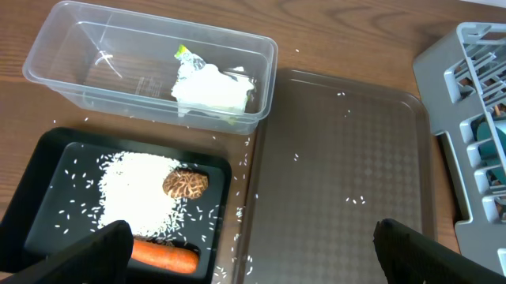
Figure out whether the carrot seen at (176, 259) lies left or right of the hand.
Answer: Left
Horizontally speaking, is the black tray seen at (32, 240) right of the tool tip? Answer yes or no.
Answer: No
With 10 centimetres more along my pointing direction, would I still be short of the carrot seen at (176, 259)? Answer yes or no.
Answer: Yes
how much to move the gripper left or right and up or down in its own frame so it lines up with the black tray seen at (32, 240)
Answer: Left by 29.8 centimetres, then down by 19.7 centimetres
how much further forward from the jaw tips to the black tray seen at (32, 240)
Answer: 17.7 centimetres
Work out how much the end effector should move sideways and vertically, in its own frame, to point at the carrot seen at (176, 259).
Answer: Left by 10.1 centimetres, then down by 21.1 centimetres
